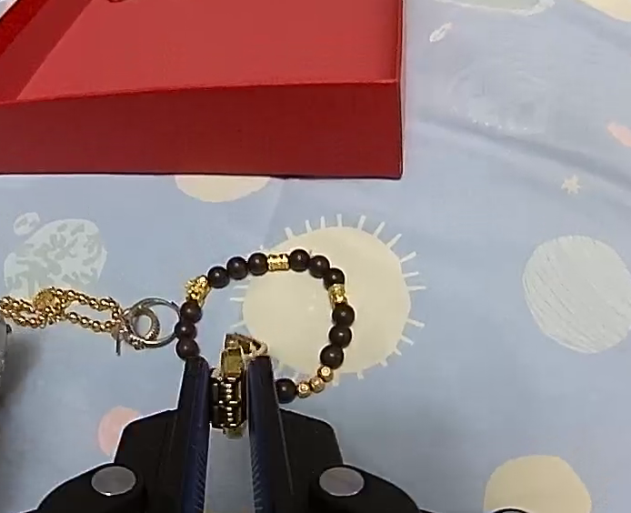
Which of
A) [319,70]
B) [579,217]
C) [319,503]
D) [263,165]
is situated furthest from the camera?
[319,70]

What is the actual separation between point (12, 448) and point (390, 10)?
0.295 meters

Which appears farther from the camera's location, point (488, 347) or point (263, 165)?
point (263, 165)

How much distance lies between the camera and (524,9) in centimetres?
29.5

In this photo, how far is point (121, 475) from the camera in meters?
0.078

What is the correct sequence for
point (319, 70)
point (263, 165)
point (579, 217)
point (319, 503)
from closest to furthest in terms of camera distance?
point (319, 503), point (579, 217), point (263, 165), point (319, 70)

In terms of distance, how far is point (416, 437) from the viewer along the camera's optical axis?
0.170 m

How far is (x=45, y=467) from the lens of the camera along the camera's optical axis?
17.1 centimetres

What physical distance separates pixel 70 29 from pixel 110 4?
0.037 meters

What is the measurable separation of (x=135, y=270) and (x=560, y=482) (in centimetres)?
17.7

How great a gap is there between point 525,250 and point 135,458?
16.5 cm

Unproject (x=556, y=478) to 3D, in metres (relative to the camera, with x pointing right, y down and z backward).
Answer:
(0.078, 0.069, -0.155)

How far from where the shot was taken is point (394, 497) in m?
0.078

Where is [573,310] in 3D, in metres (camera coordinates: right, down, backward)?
(0.094, 0.020, -0.187)

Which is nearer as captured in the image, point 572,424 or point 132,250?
point 572,424

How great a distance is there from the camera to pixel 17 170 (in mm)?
261

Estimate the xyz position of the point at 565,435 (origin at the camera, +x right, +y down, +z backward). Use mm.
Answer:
(83, 58, -162)

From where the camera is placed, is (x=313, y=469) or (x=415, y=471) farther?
(x=415, y=471)

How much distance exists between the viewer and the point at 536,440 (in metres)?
0.163

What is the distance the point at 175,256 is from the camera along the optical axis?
0.222 m

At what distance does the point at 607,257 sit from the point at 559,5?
0.609ft

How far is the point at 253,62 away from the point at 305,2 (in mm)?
68

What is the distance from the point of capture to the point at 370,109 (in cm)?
20.0
